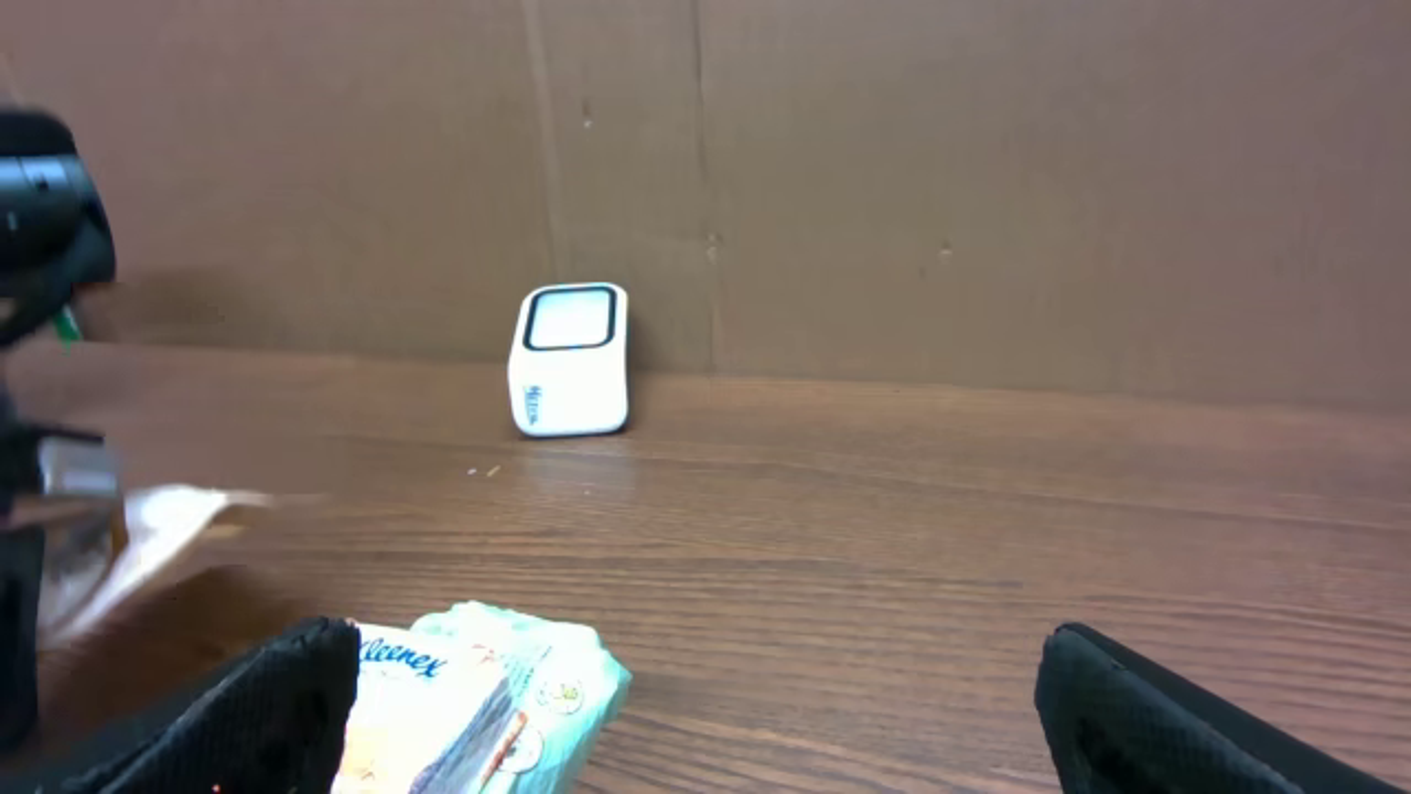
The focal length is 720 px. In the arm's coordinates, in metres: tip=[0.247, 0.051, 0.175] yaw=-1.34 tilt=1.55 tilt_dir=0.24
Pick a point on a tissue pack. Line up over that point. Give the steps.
Tissue pack: at (477, 695)
Going straight down, the gripper lands: below the image
Gap right in the image ≈ -0.055 m
Gap up in the image ≈ 0.050 m
Image right, in the arm's axes = (cos(yaw), sin(yaw)) = (cos(-1.34), sin(-1.34)) = (0.229, -0.973)
Image up, in the arm's axes = (-sin(yaw), cos(yaw)) = (0.973, 0.229)
Move = gap right × image right + gap up × image up = -0.055 × (0.229, -0.973) + 0.050 × (0.973, 0.229) = (0.036, 0.065) m
Target = tip + move = (0.247, 0.051) + (0.036, 0.065) = (0.283, 0.116) m
Distance to move = √(0.036² + 0.065²) = 0.074 m
Lined up to begin with (within 0.02 m)? 0.074 ≥ 0.02, so no
